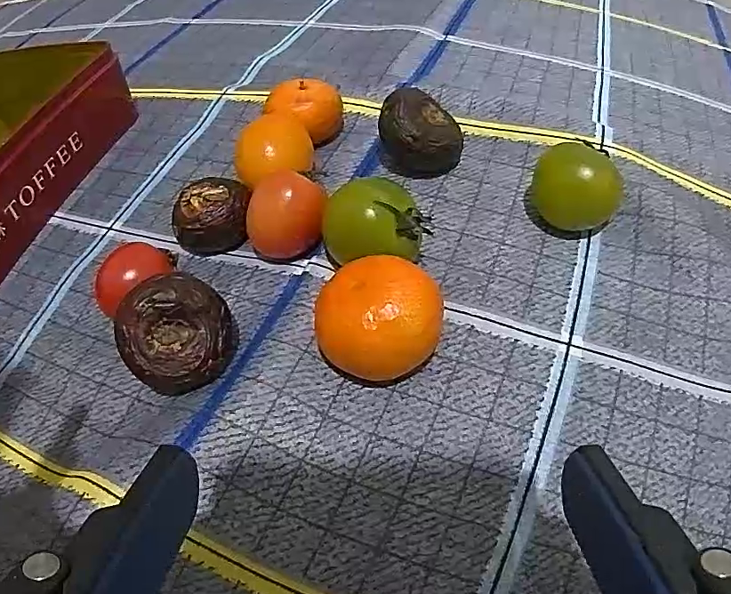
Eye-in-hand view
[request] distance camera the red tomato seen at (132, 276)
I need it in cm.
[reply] It's about 18.2 centimetres away.
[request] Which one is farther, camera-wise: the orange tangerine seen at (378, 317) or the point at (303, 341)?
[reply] I'd go with the point at (303, 341).
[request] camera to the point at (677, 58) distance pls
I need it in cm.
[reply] Somewhere near 31.2 centimetres.
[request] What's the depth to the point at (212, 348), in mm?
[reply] The camera is 174 millimetres from the point at (212, 348).
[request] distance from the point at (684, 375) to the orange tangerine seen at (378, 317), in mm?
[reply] Close to 111 millimetres.
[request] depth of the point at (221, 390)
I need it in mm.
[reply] Looks like 177 millimetres.
